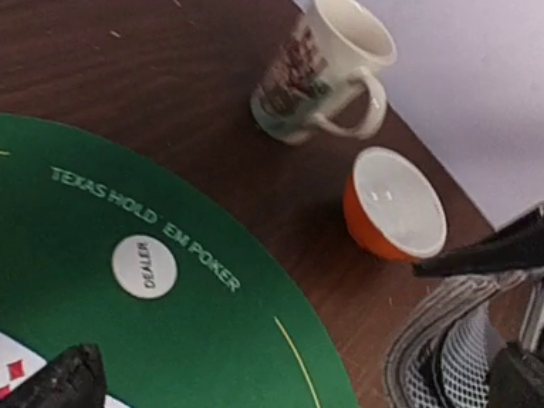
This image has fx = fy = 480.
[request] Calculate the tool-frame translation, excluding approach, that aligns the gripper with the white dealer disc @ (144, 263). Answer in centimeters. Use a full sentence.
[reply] The sideways and vertical offset from the gripper's axis to the white dealer disc @ (144, 263) is 10.7 cm to the left and 12.8 cm down.
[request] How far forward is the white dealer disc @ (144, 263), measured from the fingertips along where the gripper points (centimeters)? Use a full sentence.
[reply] The along-axis distance from the fingertips to the white dealer disc @ (144, 263) works out to 18.4 cm.
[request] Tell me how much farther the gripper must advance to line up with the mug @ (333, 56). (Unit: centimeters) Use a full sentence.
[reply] Along where the gripper points, the separation between its tips and the mug @ (333, 56) is 33.2 cm.
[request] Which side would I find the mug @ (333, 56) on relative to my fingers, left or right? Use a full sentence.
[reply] Relative to my fingers, the mug @ (333, 56) is on my right.
